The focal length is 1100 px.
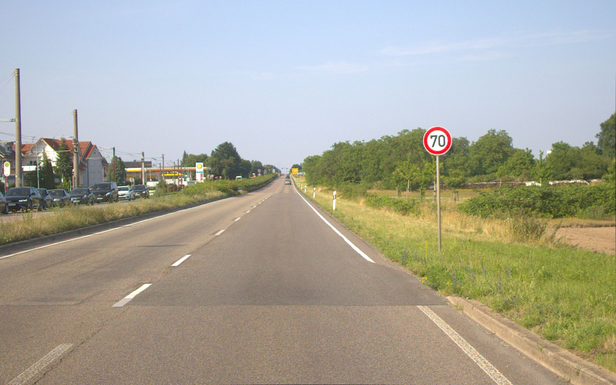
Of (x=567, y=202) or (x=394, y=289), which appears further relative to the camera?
(x=567, y=202)

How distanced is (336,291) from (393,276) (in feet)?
8.65

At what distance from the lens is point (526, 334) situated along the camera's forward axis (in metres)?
10.3

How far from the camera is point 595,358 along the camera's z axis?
28.1ft

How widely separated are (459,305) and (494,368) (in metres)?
4.56

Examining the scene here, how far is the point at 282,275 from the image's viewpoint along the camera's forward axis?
1809cm

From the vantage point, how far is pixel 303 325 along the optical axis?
11612mm

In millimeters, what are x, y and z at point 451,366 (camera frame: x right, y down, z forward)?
(1223, 1485, 9249)

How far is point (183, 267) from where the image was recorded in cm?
1967

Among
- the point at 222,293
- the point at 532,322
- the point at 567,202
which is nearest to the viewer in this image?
the point at 532,322

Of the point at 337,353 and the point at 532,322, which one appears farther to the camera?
the point at 532,322

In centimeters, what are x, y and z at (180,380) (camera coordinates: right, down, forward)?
(-97, 147, 847)

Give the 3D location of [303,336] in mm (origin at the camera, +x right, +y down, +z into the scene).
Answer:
(-25, 1463, 10939)

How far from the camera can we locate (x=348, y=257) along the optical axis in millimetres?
22533

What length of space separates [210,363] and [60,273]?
9466mm

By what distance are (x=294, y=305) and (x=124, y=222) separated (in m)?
25.3

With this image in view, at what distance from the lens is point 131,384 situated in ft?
27.5

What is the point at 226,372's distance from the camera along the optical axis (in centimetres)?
897

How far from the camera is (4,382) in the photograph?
8.35 metres

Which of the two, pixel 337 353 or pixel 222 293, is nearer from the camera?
pixel 337 353

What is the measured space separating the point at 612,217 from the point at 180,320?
49.2 meters

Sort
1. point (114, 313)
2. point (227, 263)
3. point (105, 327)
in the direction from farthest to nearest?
point (227, 263) > point (114, 313) > point (105, 327)

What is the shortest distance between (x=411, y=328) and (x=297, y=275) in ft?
21.6
